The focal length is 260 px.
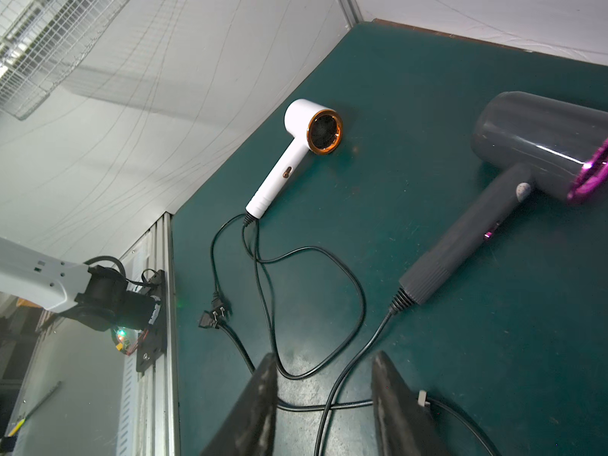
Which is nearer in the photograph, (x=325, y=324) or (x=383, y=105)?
(x=325, y=324)

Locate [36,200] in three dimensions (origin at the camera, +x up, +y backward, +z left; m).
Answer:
(0.062, -0.649, 0.630)

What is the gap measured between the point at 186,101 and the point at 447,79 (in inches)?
22.64

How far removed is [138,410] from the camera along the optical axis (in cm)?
47.0

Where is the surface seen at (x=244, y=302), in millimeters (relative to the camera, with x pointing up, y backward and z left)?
(-117, -445, 98)

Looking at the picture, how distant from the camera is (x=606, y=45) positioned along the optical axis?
286mm

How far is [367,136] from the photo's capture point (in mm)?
460

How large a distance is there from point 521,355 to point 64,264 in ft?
2.034

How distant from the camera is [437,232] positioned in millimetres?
310

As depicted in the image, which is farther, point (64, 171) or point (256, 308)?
point (64, 171)

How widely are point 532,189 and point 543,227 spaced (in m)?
0.040

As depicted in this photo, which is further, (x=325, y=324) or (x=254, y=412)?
(x=325, y=324)

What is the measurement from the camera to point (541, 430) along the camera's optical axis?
195mm

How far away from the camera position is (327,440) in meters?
0.280

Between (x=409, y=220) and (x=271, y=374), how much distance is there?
0.981 feet

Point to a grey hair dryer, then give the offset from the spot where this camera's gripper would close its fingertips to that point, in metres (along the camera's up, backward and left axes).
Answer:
(538, 138), offset (0.129, -0.134, -0.219)

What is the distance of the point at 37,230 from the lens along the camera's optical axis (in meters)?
0.684

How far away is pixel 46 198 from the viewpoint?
656mm
